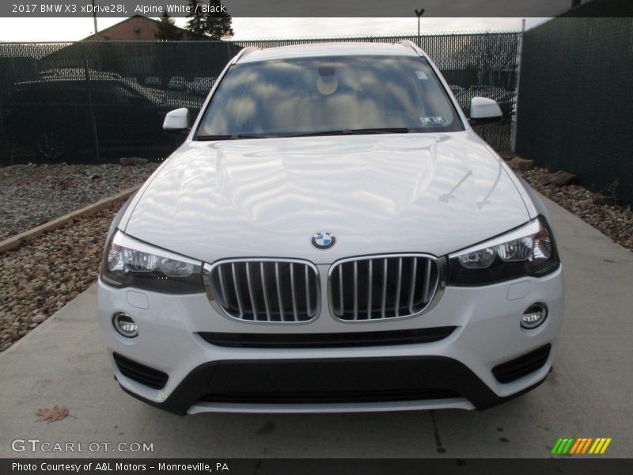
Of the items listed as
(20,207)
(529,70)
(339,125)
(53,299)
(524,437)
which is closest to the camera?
(524,437)

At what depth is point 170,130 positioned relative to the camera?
13.7ft

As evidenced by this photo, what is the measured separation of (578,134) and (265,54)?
510cm

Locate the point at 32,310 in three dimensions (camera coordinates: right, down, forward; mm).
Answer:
(-2126, 549, 4398)

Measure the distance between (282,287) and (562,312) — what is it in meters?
1.15

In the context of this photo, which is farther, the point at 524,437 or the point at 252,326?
the point at 524,437

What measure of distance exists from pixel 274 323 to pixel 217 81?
2455 millimetres

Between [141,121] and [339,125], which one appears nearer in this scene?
[339,125]

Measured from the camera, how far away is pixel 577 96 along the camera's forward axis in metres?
7.73

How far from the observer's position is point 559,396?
9.64 ft

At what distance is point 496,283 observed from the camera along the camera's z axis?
2.24 metres

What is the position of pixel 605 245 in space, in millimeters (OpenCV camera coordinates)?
(2657, 69, 5391)

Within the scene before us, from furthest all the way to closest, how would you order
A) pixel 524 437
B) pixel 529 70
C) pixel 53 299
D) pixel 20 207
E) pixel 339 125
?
1. pixel 529 70
2. pixel 20 207
3. pixel 53 299
4. pixel 339 125
5. pixel 524 437

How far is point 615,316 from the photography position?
3.83 meters

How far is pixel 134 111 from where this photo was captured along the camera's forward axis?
11.0 m

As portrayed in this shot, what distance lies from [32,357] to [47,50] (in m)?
8.93

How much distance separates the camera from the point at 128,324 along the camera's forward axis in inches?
93.3

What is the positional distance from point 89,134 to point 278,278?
10.0 meters

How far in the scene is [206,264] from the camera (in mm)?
2236

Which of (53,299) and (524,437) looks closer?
(524,437)

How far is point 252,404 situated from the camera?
2268 mm

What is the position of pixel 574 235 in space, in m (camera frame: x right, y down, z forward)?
(2.51, -0.02, 5.73)

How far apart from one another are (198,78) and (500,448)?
9.81 meters
